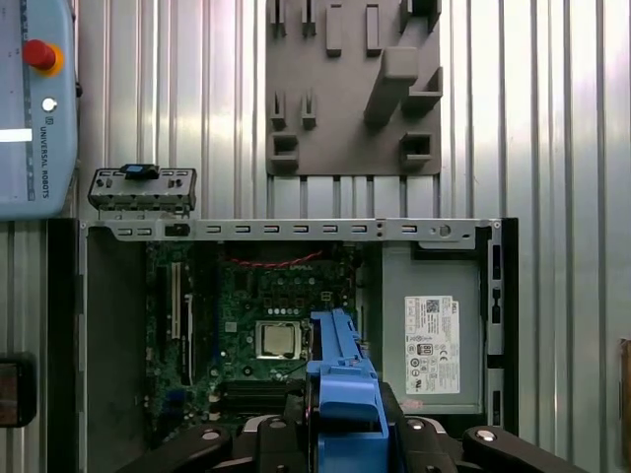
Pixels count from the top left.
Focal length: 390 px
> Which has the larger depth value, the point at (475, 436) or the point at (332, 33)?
the point at (332, 33)
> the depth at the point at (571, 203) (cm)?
46.6 cm
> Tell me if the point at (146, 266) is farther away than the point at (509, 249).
yep
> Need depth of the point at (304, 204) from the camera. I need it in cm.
46.8 cm
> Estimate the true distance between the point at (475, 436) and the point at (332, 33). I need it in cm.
45.5 cm
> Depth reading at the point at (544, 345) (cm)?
46.4 cm
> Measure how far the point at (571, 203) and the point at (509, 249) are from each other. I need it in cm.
24.0 cm
